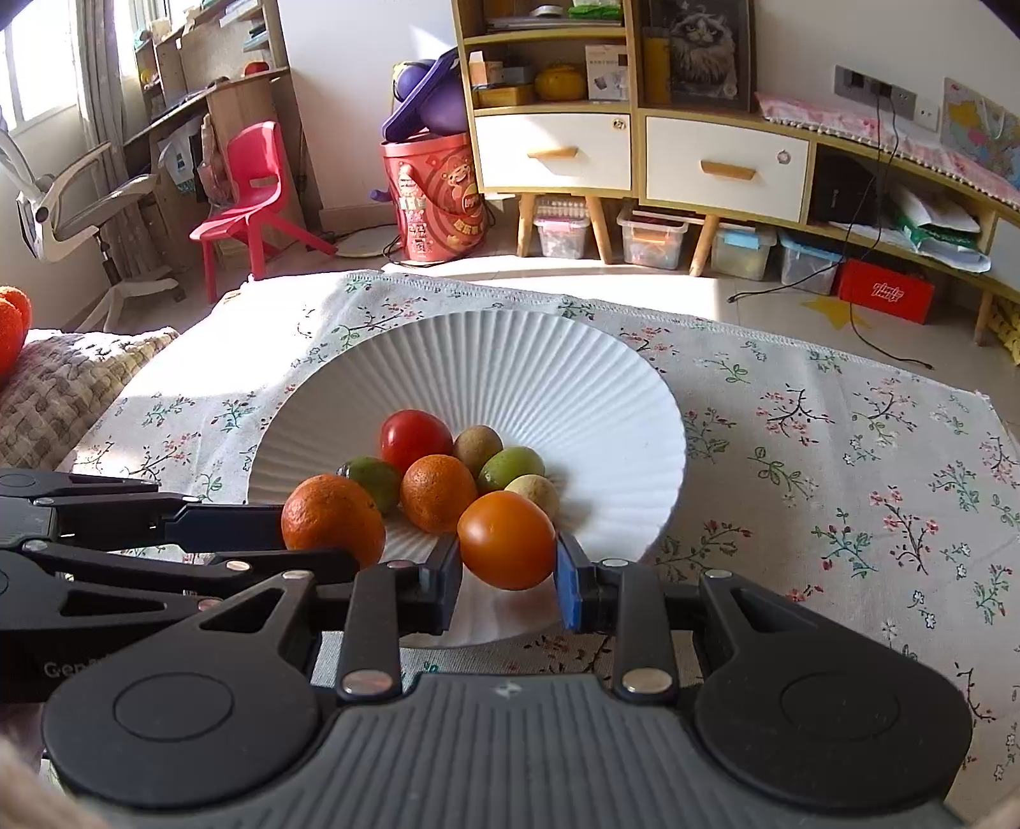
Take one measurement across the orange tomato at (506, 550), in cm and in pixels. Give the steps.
Actual size ≈ 3.0 cm
Edges: (506, 491), (506, 590)
Size in the image = 590 − 491 = 99 px
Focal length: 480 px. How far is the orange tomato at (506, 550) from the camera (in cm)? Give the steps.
Distance from the camera = focal length × actual size ÷ size in the image = 480 × 3.0 ÷ 99 = 14.5 cm
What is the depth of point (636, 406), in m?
0.228
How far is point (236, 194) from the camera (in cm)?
124.8
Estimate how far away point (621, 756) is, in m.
0.043
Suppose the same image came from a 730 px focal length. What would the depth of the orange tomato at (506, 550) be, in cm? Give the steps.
Distance from the camera = focal length × actual size ÷ size in the image = 730 × 3.0 ÷ 99 = 22.1 cm
